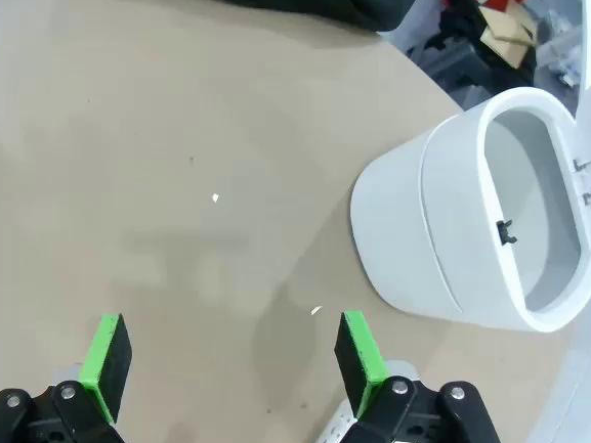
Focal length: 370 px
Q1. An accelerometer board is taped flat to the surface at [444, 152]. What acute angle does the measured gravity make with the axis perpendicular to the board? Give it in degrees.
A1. ~86 degrees

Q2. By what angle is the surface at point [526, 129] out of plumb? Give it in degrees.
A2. ~0 degrees

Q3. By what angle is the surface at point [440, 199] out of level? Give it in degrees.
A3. ~86 degrees

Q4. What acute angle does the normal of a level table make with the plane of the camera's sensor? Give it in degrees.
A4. ~71 degrees

